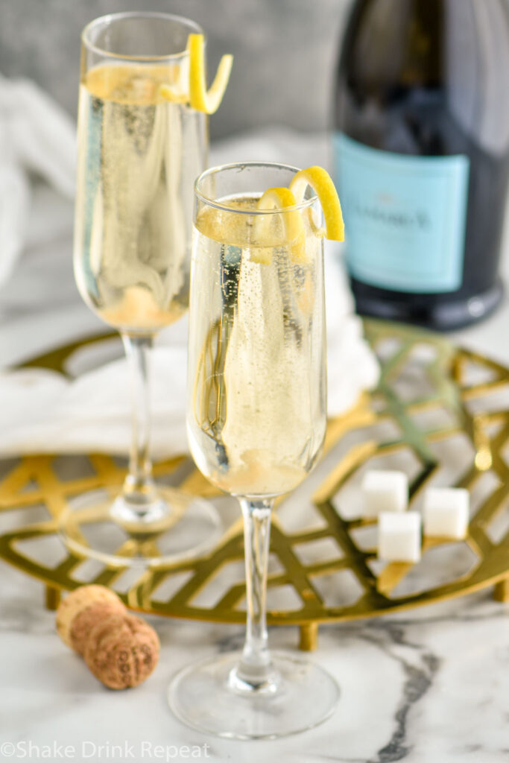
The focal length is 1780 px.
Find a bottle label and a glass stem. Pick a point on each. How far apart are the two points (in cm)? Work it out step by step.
Bottle label: at (402, 217), depth ≈ 95.5 cm
Glass stem: at (255, 597), depth ≈ 67.8 cm
Difference in the image plane ≈ 18.7 cm
Depth difference = 95.5 - 67.8 = 27.7 cm
Total distance = √(difference in the image plane² + depth difference²) = √(18.7² + 27.7²) = 33.4 cm
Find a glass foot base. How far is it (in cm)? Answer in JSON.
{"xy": [253, 705], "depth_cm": 68.8}
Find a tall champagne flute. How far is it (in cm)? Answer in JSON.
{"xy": [255, 423], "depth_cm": 62.1}
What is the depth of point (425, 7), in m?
0.936
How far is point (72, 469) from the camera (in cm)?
84.7
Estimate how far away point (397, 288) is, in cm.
98.5
